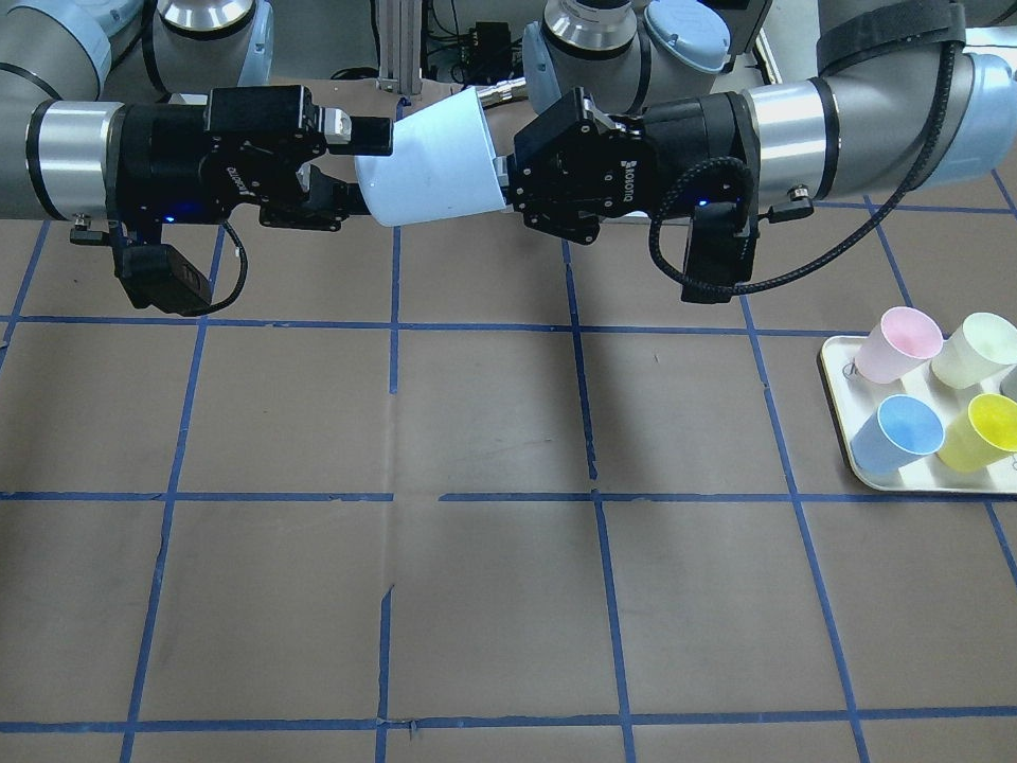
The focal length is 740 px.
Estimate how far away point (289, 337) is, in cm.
94.9
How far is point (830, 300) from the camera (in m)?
1.028
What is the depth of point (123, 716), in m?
0.722
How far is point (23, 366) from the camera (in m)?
0.913
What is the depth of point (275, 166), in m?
0.448
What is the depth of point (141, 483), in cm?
84.3
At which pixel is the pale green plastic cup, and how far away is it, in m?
(984, 343), 0.940 m
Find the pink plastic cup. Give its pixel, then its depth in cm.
(904, 339), 94.1 cm
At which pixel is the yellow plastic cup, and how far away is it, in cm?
(991, 428), 88.3 cm
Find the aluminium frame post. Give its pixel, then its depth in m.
(400, 21), 1.092 m
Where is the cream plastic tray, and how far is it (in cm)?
(917, 430), 87.0 cm
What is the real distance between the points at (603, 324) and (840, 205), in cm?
44.5
